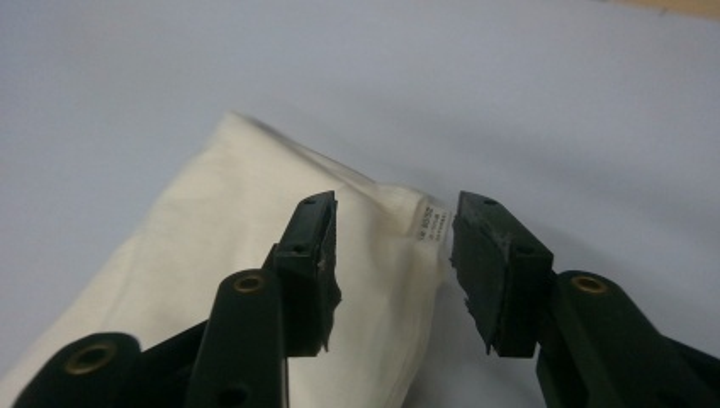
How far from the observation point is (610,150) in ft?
0.53

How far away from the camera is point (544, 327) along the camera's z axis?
2.90 inches

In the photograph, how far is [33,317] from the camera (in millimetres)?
184

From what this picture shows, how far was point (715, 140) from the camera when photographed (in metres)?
0.15

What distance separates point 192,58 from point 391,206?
0.17m

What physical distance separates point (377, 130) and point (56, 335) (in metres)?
0.19

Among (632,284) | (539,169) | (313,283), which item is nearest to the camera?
(313,283)

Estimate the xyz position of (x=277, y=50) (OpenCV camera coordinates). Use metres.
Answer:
(-0.050, -0.095, 0.225)

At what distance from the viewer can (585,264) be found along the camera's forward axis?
0.14 m

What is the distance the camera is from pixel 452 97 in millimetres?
187

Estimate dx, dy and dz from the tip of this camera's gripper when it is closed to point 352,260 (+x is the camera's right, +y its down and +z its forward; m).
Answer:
(-0.012, 0.016, 0.050)

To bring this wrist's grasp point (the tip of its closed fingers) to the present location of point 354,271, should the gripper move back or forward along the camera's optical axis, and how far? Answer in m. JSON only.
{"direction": "forward", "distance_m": 0.048}

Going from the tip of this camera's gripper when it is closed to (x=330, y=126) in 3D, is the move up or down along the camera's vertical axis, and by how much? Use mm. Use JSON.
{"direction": "up", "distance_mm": 49}

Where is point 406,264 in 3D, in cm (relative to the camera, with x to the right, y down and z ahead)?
(2.1, 2.6, 15.9)

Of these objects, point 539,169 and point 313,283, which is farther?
point 539,169

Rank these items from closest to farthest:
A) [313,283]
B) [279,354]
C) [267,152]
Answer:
[279,354]
[313,283]
[267,152]

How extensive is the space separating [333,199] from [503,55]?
0.466ft

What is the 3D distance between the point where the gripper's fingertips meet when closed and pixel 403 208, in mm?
58

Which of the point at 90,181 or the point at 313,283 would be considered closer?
the point at 313,283

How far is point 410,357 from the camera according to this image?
0.14 meters

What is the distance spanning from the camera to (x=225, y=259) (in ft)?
0.58

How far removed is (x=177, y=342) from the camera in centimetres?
6.5

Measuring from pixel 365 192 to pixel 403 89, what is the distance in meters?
0.06

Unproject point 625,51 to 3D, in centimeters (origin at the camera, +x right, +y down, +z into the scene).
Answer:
(13.1, -7.5, 17.9)

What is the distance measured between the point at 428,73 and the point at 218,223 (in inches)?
5.29

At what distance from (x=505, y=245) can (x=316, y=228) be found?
0.135 feet

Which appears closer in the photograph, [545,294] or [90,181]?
[545,294]
